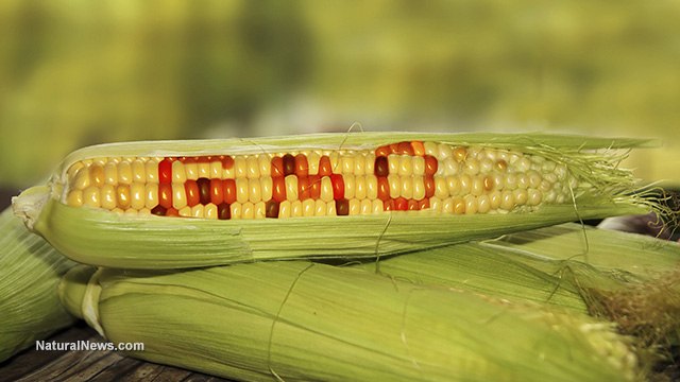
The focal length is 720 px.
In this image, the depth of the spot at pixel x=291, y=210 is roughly 0.260 m.
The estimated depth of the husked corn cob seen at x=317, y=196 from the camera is 0.262 m.
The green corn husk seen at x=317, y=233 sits 0.259 m from the camera.
